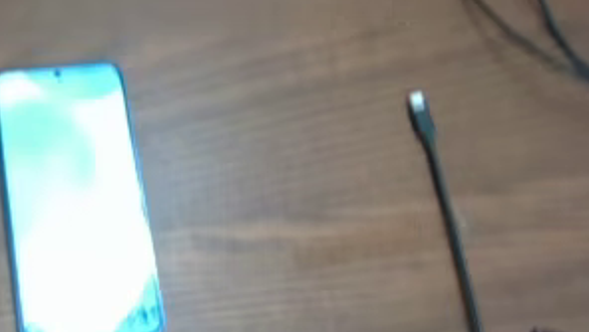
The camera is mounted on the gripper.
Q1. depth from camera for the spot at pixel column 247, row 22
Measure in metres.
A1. About 0.422 m.

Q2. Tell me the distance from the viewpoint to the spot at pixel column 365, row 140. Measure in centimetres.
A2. Depth: 43.6 cm.

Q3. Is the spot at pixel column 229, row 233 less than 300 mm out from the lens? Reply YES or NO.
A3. NO

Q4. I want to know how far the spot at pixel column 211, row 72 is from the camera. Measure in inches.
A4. The depth is 15.9 in.

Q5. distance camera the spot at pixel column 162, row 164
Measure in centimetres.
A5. Estimated at 37.5 cm.

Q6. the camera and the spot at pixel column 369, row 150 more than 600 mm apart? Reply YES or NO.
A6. NO

